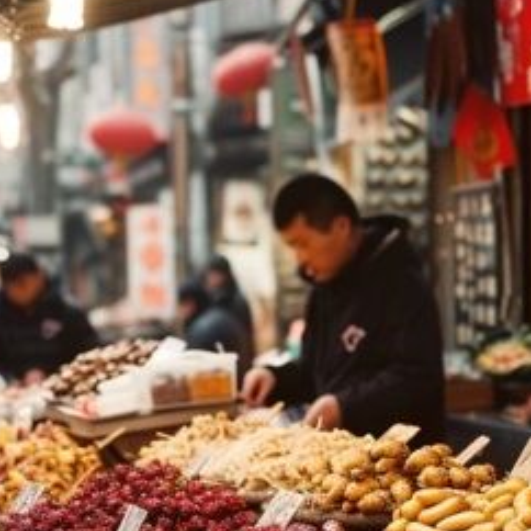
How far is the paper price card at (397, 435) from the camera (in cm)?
610.5
